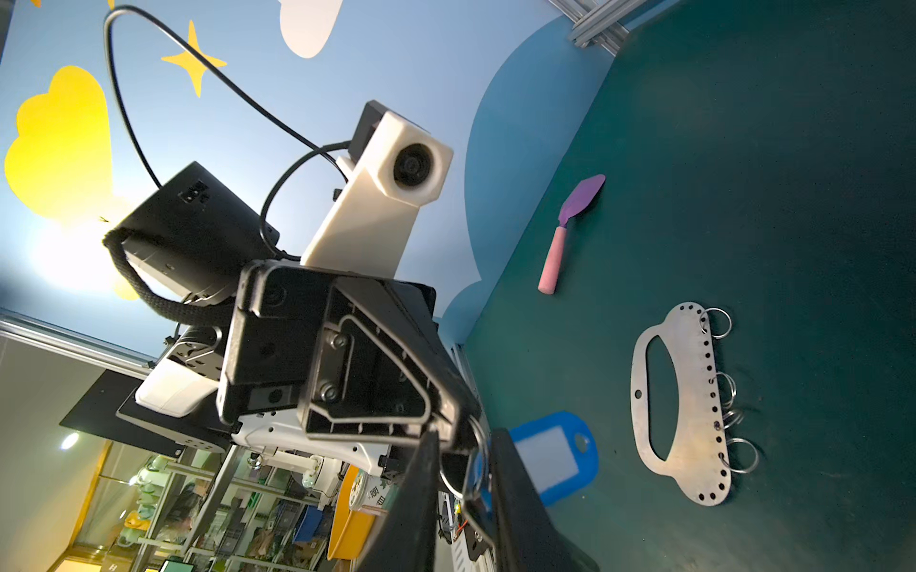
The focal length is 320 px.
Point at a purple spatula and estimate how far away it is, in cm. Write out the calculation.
Location: (587, 189)
Endpoints: (539, 290), (590, 177)
Size in pixels = √((590 - 539)² + (290 - 177)²) = 124 px
True size ≈ 20.0 cm
Depth = focal length · true size / size in pixels = 320 · 20.0 / 124 = 51.6 cm
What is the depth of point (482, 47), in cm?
64.4
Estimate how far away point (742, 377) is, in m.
0.244
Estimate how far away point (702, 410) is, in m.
0.255
